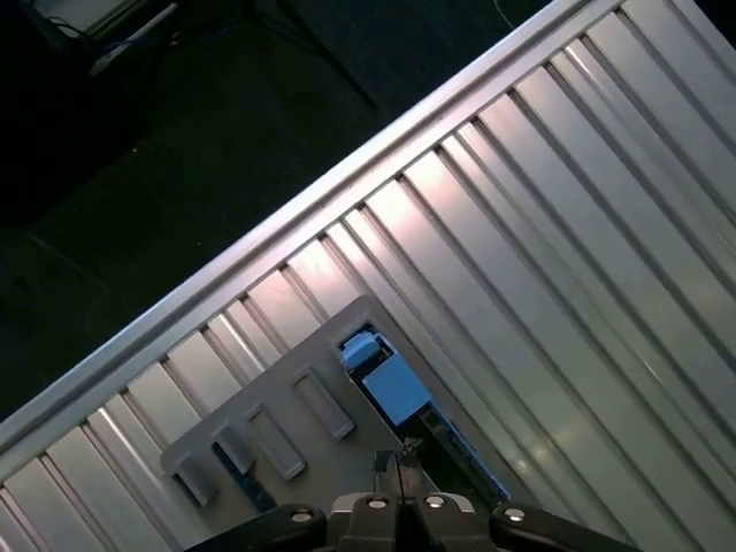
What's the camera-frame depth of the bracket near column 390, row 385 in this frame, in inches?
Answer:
8.0 inches or so.
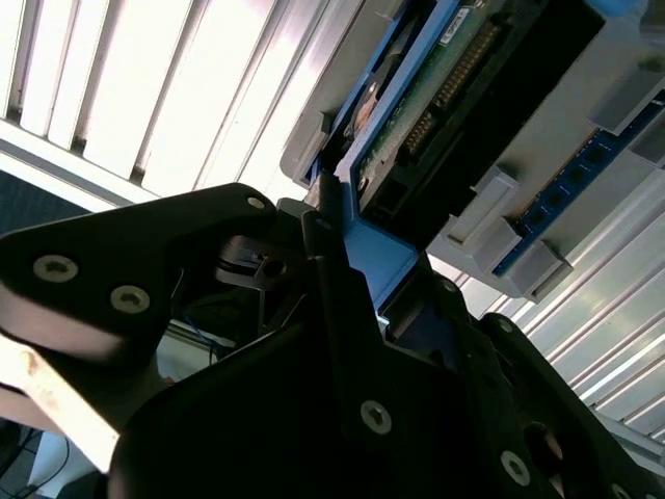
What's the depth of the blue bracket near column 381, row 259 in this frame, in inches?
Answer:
4.9 inches or so.
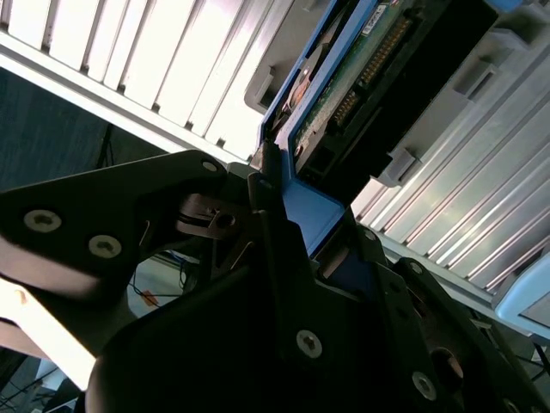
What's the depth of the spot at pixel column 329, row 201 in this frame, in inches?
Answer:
5.1 inches or so.
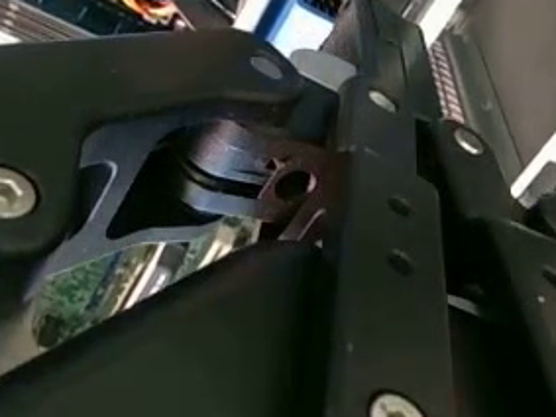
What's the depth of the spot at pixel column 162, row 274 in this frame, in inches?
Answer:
13.0 inches or so.
